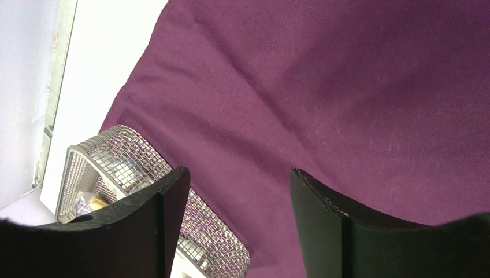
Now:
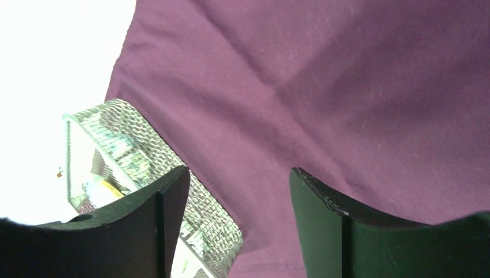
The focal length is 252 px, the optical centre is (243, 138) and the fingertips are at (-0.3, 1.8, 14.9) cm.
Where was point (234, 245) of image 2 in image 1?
[239, 263]
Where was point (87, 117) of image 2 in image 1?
[91, 146]
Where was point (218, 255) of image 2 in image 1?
[222, 270]
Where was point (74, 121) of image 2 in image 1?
[78, 151]
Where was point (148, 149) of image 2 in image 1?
[151, 172]
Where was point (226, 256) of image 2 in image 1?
[231, 272]
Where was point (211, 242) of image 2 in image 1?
[215, 259]
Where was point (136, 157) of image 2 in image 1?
[139, 179]
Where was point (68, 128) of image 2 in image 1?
[71, 157]
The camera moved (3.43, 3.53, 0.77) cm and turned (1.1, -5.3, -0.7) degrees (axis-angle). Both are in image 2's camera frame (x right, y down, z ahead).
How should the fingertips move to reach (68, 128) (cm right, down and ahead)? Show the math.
Same point in image 1: (71, 157)
Lens distortion: small
With the camera's turn undone = (71, 157) rotated by (-1.1, 5.3, 0.7) degrees = (103, 159)
Parallax in x = 103 - 68 = 35 px
Pixels from centre = 103 - 243 = -140 px
Depth = (focal length * move right - pixels from centre * move ahead) / parallax = (252 * 3.43 - (-140) * 0.77) / 35 = (864.36 - (-107.8)) / 35 = 972.16 / 35 = 27.8 cm
Right of the camera ≈ -19.6 cm
Down from the camera ≈ -1.2 cm
From the fingertips = (right, down, depth) - fingertips = (-19.6, -1.2, 27.8) - (-0.3, 1.8, 14.9) = (-19.3, -3.0, 12.9) cm
Is that point where the fingertips would close? no
